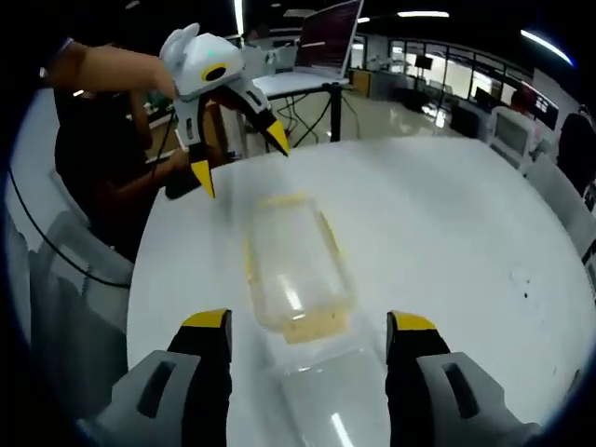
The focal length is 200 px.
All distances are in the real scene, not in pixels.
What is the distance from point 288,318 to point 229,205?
210mm

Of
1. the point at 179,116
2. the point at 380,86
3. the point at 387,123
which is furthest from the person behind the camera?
the point at 380,86

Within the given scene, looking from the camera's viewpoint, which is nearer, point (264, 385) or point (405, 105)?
point (264, 385)

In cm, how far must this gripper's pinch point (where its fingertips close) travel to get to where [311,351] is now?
7.4

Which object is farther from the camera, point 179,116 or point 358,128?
point 358,128

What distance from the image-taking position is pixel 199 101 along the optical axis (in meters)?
0.17

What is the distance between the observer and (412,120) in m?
2.87

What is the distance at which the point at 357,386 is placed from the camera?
0.440 feet

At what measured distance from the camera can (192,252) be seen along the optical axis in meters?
0.25

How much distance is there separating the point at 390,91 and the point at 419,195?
15.631ft

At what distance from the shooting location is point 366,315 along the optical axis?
0.602 feet

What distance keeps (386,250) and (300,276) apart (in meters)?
0.11

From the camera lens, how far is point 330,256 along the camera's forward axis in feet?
0.77

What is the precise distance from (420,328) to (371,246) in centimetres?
16.8

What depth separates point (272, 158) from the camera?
1.334 ft

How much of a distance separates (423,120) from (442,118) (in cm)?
63.5

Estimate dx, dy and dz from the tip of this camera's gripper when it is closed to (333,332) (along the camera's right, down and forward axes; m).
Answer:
(0.016, 0.050, 0.046)

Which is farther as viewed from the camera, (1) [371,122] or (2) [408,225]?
(1) [371,122]

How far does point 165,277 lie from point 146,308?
5.6cm

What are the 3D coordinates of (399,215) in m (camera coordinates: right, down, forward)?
(0.140, -0.017, 0.275)

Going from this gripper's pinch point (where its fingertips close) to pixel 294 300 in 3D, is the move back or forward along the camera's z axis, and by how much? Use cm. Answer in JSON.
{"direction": "forward", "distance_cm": 7.3}

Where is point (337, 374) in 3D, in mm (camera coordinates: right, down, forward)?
(29, 138, 145)

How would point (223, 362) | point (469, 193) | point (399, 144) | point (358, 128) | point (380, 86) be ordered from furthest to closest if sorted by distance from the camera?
1. point (380, 86)
2. point (358, 128)
3. point (399, 144)
4. point (469, 193)
5. point (223, 362)

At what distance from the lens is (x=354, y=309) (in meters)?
0.19

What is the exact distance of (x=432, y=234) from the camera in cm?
24.7

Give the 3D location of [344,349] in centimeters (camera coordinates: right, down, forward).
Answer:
(3.7, 11.9, 16.2)

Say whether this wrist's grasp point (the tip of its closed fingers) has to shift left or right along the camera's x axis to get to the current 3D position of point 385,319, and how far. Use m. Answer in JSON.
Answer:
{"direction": "right", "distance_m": 0.071}
